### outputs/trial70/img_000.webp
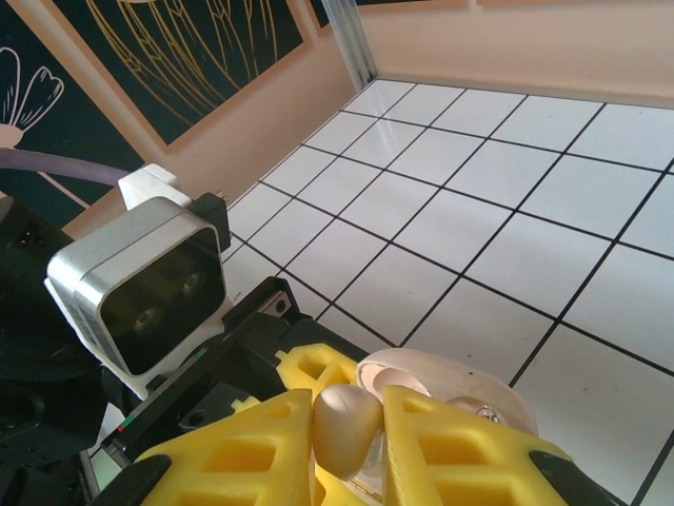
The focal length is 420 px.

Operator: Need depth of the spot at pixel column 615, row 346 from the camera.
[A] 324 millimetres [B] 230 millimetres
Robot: A
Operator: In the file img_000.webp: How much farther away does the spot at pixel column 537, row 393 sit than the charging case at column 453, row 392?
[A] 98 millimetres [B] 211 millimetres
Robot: B
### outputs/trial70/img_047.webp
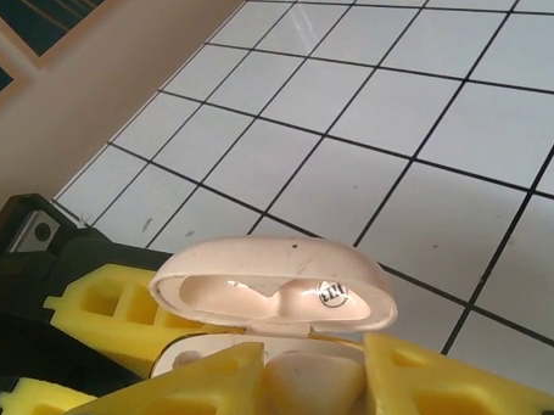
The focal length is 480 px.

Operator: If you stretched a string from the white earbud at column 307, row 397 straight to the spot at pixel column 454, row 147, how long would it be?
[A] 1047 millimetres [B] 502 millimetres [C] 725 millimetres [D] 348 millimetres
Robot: D
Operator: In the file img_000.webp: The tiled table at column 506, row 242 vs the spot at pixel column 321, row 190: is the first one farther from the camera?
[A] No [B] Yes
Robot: A
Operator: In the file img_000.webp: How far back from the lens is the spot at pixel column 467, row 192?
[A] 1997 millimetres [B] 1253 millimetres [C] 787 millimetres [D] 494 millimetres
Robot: D
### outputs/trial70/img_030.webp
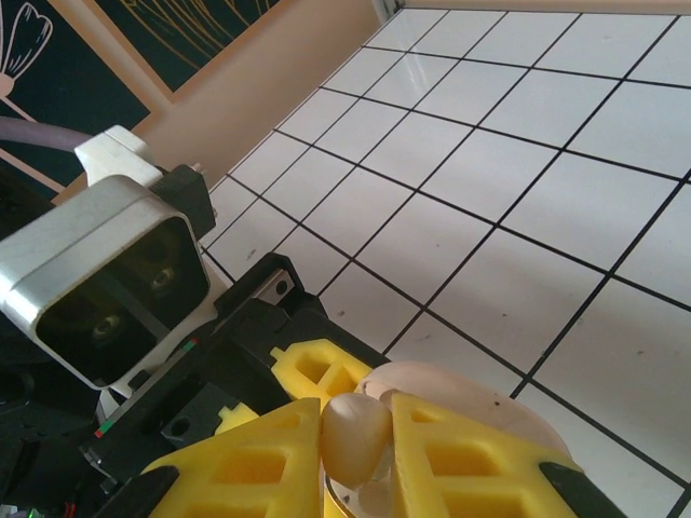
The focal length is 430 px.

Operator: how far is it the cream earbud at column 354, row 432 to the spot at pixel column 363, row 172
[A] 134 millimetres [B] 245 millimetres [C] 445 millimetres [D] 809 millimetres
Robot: C
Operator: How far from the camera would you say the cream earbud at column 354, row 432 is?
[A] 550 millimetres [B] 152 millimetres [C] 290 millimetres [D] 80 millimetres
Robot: D
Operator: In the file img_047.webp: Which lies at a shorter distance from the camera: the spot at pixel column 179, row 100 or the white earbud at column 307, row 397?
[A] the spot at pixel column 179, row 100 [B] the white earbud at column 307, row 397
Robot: B
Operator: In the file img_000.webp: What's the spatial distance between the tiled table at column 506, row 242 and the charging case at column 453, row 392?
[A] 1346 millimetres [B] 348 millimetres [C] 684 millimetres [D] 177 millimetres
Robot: B
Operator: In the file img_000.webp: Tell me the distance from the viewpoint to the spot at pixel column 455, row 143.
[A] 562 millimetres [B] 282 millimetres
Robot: A
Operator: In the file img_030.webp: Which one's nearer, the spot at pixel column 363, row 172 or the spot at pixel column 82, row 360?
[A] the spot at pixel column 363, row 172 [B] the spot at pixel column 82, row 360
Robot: B
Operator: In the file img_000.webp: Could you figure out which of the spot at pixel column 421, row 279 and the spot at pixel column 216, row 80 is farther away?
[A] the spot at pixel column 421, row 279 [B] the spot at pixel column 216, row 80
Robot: B
